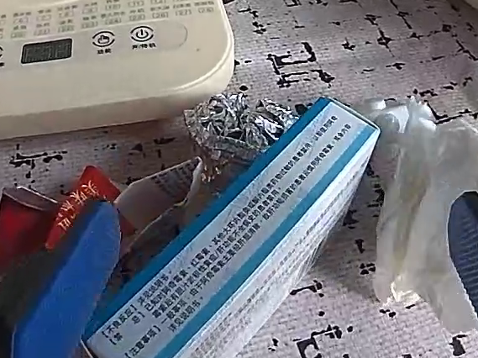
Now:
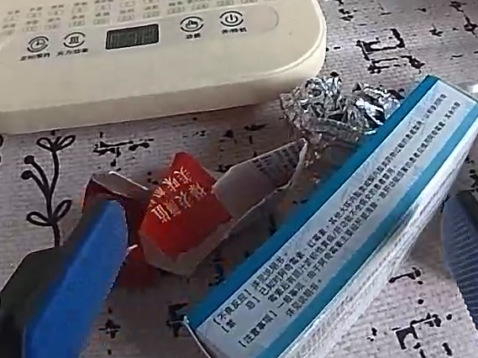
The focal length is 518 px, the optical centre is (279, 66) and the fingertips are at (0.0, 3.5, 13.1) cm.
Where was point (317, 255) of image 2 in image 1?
[199, 273]
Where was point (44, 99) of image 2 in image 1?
out of view
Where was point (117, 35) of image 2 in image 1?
[32, 49]
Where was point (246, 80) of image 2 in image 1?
[154, 95]
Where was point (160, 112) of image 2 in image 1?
[72, 125]
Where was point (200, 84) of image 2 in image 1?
[109, 99]
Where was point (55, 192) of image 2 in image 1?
out of view
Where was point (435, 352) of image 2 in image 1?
out of view
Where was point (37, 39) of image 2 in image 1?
out of view
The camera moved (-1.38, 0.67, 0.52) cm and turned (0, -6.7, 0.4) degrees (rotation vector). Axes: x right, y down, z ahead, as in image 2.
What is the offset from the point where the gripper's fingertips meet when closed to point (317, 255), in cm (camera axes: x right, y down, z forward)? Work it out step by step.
In image 1: (199, 273)
Lens distortion: too large to triangulate
Estimated depth ≈ 11.4 cm
Right of the camera ≈ 0.9 cm
Down from the camera ≈ 4.4 cm
From the fingertips = (right, down, depth) - fingertips = (0.9, 4.4, 11.4) - (0.0, 3.5, 13.1) = (0.9, 0.9, -1.7) cm
Between the fingers? yes
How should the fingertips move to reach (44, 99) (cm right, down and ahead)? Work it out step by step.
In image 1: out of view, so can't triangulate
Estimated depth ≈ 19.4 cm
Right of the camera ≈ -9.5 cm
Down from the camera ≈ 1.3 cm
From the fingertips = (right, down, depth) - fingertips = (-9.5, 1.3, 19.4) - (0.0, 3.5, 13.1) = (-9.5, -2.2, 6.3) cm
Between the fingers? no
